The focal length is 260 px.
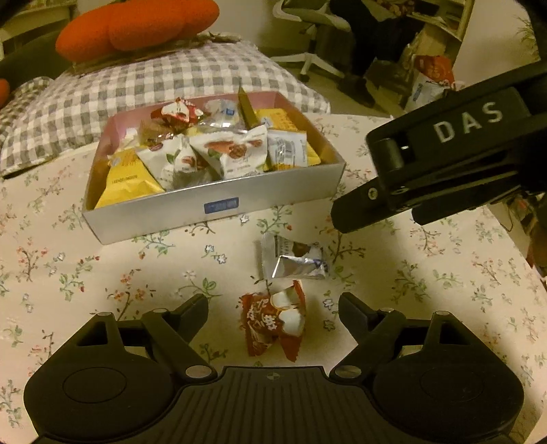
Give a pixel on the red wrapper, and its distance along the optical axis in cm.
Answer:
(271, 319), 15.6 cm

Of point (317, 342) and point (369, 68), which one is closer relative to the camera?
point (317, 342)

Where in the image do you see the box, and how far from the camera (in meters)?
[211,215], 0.230 meters

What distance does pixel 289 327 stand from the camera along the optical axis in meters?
0.15

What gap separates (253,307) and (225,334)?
0.105ft

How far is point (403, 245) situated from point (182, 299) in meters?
0.22

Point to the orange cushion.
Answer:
(136, 24)

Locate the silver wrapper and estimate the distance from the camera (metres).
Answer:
[293, 261], 0.197 metres

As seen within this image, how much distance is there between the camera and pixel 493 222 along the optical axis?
31.2 cm

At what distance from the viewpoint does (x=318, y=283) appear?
0.682 ft

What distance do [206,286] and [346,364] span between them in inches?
6.19

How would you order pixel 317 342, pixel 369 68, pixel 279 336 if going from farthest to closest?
pixel 369 68
pixel 317 342
pixel 279 336

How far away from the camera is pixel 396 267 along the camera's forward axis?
0.751 ft

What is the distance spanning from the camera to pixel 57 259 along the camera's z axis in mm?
184

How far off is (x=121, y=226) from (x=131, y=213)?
18 mm

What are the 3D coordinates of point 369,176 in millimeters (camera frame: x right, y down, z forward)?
(126, -79, 315)

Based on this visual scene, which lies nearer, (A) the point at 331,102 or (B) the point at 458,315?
(B) the point at 458,315

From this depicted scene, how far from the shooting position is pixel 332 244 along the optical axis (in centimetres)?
23.5

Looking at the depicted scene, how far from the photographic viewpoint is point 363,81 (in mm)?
1302

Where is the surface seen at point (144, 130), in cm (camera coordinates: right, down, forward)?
(-14.3, -11.7, 23.9)

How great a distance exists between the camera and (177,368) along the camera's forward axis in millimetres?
60
